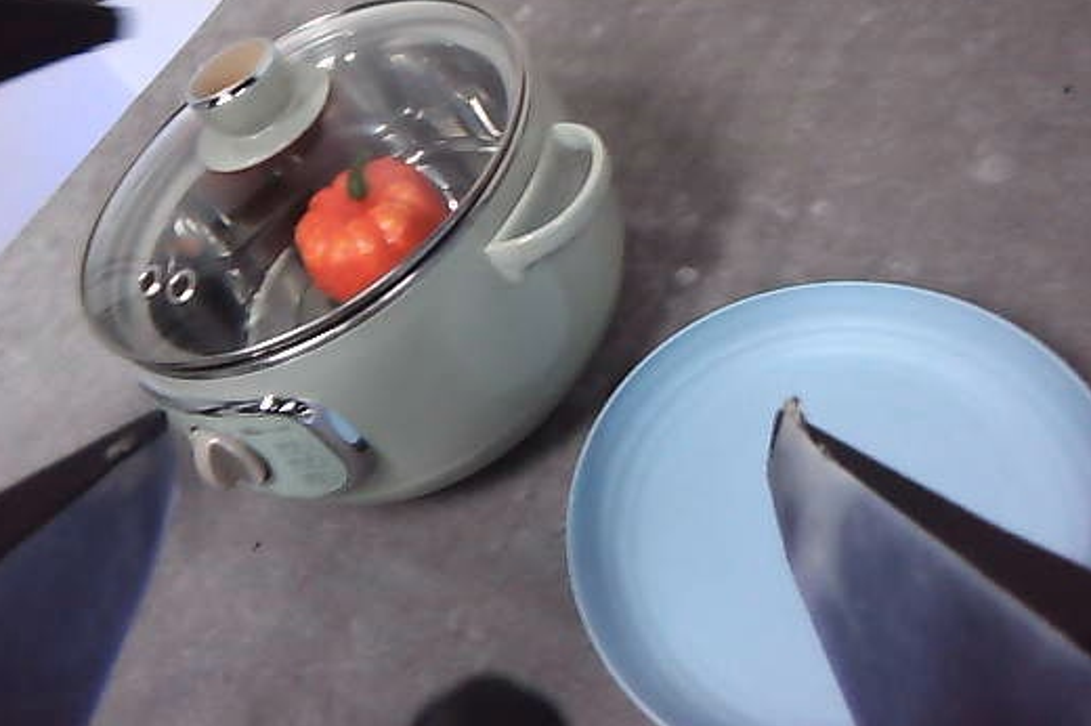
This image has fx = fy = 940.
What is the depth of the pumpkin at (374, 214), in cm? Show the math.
Physical span ≈ 7.4 cm
Endpoints: (307, 269), (423, 176)
Span in the image = √((423 - 307)² + (269 - 176)²) = 149 px
Depth = focal length · physical span / span in the image = 940 · 7.4 / 149 = 46.7 cm
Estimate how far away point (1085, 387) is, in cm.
33.4
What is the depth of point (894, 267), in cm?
42.8
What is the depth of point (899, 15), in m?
0.526
